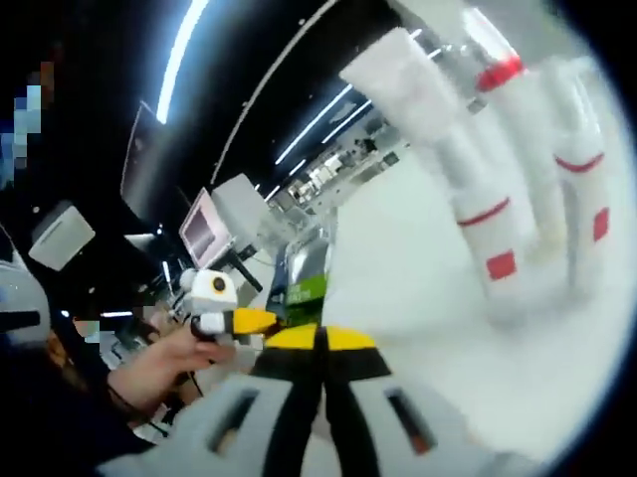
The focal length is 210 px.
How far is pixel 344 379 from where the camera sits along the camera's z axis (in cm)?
6.3

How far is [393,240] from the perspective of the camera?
31.2cm

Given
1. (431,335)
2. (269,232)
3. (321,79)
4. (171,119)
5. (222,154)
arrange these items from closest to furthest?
(431,335), (171,119), (321,79), (222,154), (269,232)

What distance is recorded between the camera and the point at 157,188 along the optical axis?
0.741 m

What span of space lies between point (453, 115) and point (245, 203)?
15.774ft

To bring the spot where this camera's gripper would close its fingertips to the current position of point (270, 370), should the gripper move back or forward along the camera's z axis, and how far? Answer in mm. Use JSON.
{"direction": "back", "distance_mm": 60}

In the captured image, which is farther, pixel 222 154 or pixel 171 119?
pixel 222 154

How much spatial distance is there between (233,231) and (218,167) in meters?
1.518

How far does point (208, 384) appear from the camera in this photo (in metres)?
0.267

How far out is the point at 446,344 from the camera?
11.1 centimetres

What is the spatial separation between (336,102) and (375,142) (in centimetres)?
125.1

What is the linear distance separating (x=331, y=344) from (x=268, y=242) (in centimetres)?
441.7

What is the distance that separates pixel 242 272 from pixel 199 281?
0.662 m

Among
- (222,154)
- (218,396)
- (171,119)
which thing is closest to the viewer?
(218,396)

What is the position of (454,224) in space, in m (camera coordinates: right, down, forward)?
(0.170, -0.015, 0.221)

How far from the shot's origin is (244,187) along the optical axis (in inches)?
181.66

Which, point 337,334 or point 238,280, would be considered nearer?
point 337,334

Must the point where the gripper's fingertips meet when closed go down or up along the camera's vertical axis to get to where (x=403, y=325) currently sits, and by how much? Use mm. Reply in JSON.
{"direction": "down", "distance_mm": 22}

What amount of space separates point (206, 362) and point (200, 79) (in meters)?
2.734

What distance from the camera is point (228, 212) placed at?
4428 mm

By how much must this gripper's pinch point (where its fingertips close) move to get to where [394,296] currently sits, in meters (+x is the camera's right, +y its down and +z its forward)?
(0.068, 0.007, 0.072)

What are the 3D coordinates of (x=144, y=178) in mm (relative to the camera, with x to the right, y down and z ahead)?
(-784, -263, 683)

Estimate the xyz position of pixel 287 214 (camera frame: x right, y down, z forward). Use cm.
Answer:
(-54.6, -39.5, 371.9)

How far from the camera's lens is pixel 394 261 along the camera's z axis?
0.259 meters

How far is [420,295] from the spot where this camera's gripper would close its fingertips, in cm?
9.6

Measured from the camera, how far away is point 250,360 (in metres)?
0.274

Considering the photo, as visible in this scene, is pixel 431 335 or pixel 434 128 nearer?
pixel 434 128
